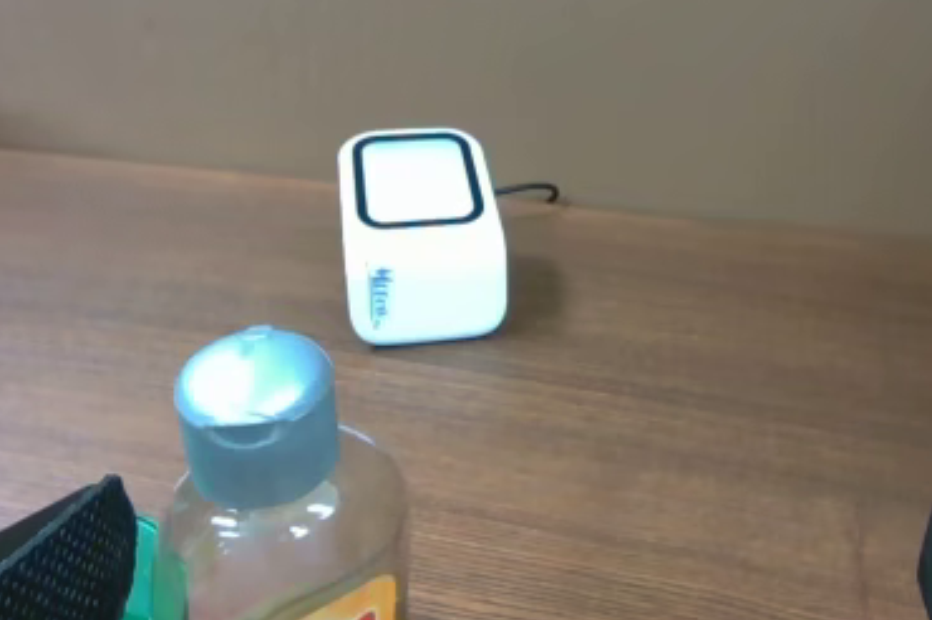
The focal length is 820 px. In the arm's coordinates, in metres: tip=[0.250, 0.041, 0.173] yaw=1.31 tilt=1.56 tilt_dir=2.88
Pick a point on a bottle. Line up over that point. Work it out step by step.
Bottle: at (280, 545)
Going straight down, the gripper lands: below the image
Offset right in the image ≈ -0.049 m
Offset up in the image ≈ 0.053 m
Image right, in the arm's axes = (cos(yaw), sin(yaw)) = (cos(1.31), sin(1.31)) = (0.258, 0.966)
Image up, in the arm's axes = (-sin(yaw), cos(yaw)) = (-0.966, 0.258)
Move = offset right × image right + offset up × image up = -0.049 × (0.258, 0.966) + 0.053 × (-0.966, 0.258) = (-0.064, -0.034) m
Goal = tip + move = (0.250, 0.041) + (-0.064, -0.034) = (0.186, 0.007) m
Length of the move = √((-0.064)² + (-0.034)²) = 0.072 m
Lined up to begin with (within 0.02 m)? 0.072 ≥ 0.02, so no
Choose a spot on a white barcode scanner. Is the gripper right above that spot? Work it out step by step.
White barcode scanner: at (421, 228)
Going straight down, the gripper lands: below the image
Offset right in the image ≈ -0.058 m
Offset up in the image ≈ 0.348 m
Image right, in the arm's axes = (cos(yaw), sin(yaw)) = (cos(1.31), sin(1.31)) = (0.258, 0.966)
Image up, in the arm's axes = (-sin(yaw), cos(yaw)) = (-0.966, 0.258)
Move = offset right × image right + offset up × image up = -0.058 × (0.258, 0.966) + 0.348 × (-0.966, 0.258) = (-0.351, 0.034) m
Goal = tip + move = (0.250, 0.041) + (-0.351, 0.034) = (-0.101, 0.075) m
Length of the move = √((-0.351)² + 0.034²) = 0.353 m
Lined up (within 0.02 m)? 0.353 ≥ 0.02, so no
